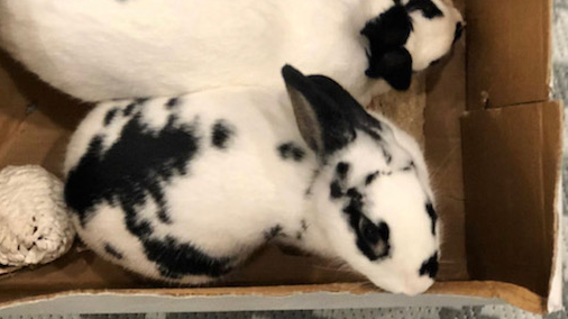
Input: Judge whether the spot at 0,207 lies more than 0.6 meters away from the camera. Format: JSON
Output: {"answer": true}
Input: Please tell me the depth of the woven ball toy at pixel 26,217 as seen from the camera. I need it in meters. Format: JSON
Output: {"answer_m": 0.870}
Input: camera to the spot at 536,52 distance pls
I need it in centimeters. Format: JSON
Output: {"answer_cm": 84.6}
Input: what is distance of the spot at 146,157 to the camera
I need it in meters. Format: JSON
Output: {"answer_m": 0.834}
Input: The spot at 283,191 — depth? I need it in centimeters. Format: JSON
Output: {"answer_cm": 84.2}
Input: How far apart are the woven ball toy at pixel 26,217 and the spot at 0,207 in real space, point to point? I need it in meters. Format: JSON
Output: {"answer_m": 0.030}
